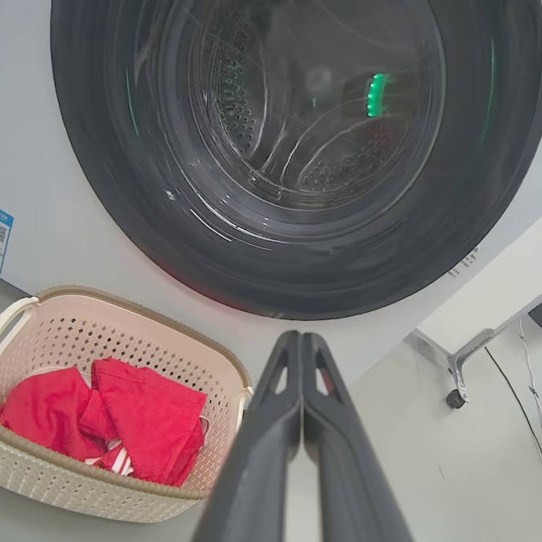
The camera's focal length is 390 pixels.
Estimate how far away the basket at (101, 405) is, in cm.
41.4
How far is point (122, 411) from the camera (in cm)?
41.2
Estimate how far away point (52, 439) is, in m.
0.379
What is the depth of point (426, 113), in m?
0.393
